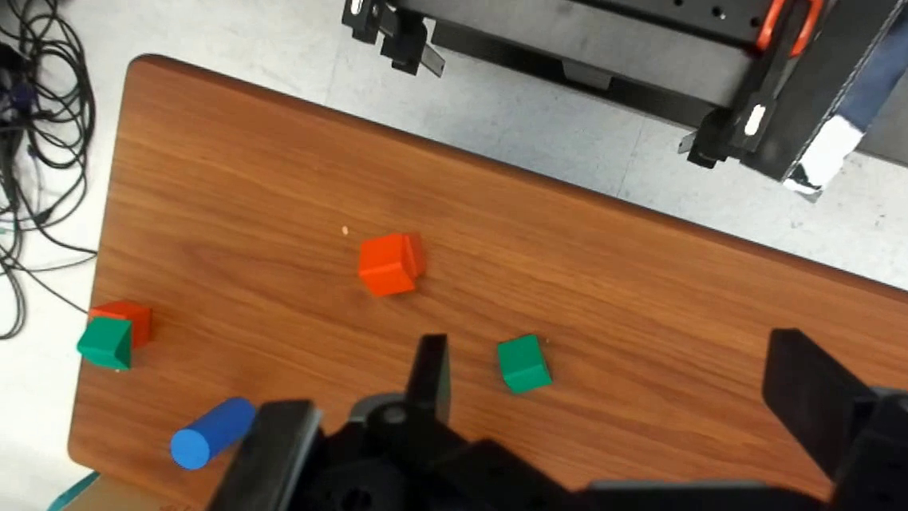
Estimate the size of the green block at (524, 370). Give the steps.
Physical size ≈ 3.7 cm
Edge pixels: (514, 339), (531, 389)
Size in the image = √((531 − 514)² + (389 − 339)²) = 53 px
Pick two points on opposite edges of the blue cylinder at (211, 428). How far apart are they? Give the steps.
Physical size ≈ 2.7 cm
Edge pixels: (203, 416), (224, 449)
Size in the image = √((224 − 203)² + (449 − 416)²) = 39 px
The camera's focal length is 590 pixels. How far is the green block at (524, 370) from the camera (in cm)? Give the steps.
Depth = focal length × physical size / size in the image = 590 × 3.7 / 53 = 41.2 cm
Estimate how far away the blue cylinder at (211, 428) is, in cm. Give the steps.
Depth = focal length × physical size / size in the image = 590 × 2.7 / 39 = 40.8 cm
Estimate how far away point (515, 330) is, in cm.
42.1
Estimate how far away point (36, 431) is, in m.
1.344
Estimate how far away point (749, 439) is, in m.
0.413
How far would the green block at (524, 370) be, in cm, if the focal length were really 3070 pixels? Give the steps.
Depth = focal length × physical size / size in the image = 3070 × 3.7 / 53 = 214.3 cm
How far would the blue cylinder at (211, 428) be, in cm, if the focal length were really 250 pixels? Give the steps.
Depth = focal length × physical size / size in the image = 250 × 2.7 / 39 = 17.3 cm
